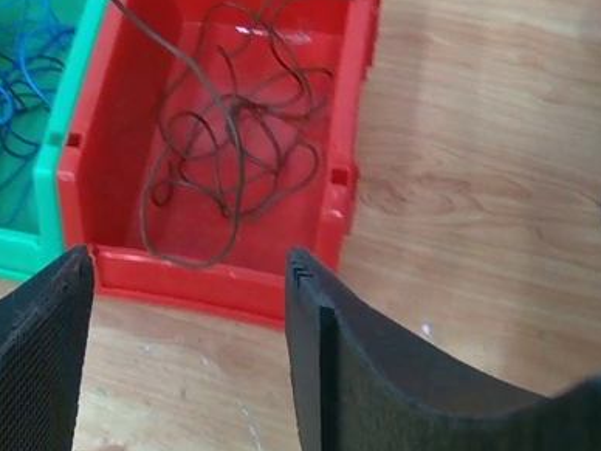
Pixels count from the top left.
> Tell me the distance from the viewpoint to point <73, 67>.
28 centimetres
> Tell me which of point <296, 320> and point <405, 310> sits nearer to the lens.
Point <296, 320>
> From the camera, how far is point <527, 369>?
32 centimetres
> Given point <322, 380> and point <411, 324>, return the one farther from the camera.
Point <411, 324>
